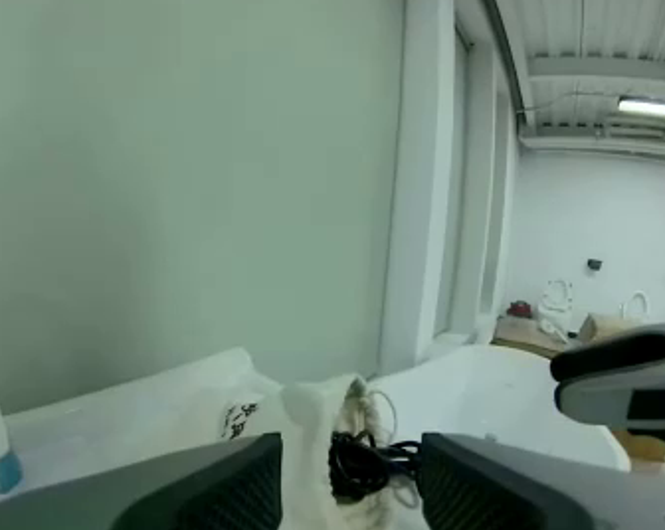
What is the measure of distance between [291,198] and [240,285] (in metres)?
0.27

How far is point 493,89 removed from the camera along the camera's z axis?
1.90 meters

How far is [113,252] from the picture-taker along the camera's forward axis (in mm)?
461

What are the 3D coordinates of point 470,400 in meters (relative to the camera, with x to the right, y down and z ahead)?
(0.734, 0.727, 1.406)

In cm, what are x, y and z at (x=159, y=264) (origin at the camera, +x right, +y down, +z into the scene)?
(-32.6, -0.5, 52.9)

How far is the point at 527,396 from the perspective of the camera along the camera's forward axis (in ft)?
4.19

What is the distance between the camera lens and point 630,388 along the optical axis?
0.355 feet

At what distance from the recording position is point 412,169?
1198 mm

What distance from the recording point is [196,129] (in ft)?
1.84

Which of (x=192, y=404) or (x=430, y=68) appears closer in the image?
(x=192, y=404)

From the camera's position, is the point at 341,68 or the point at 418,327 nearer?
the point at 341,68

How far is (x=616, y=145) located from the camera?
2.80 m

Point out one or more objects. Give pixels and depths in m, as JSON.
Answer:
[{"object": "bag", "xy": [321, 465], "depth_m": 0.194}]

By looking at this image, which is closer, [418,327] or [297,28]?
[297,28]

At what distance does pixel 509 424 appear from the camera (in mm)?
1264

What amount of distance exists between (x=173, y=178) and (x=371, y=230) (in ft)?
2.42

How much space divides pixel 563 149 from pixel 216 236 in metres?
4.70

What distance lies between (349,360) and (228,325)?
57.0 cm
